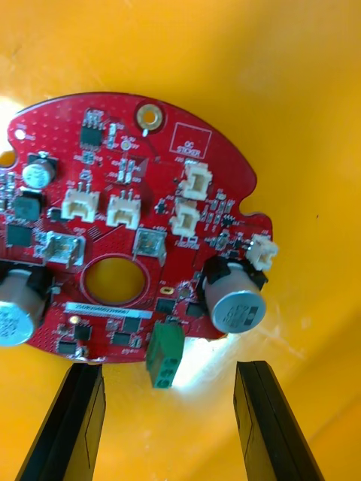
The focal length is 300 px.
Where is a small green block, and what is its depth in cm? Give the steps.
Position in the image: (165, 361)
Endpoints: (156, 387), (173, 318)
Size in the image = √((173 − 156)² + (387 − 318)²) = 71 px
Physical size ≈ 2.3 cm
Depth = focal length × physical size / size in the image = 300 × 2.3 / 71 = 9.7 cm
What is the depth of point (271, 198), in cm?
10.0
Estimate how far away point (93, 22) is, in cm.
7.7
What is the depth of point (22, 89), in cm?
7.9
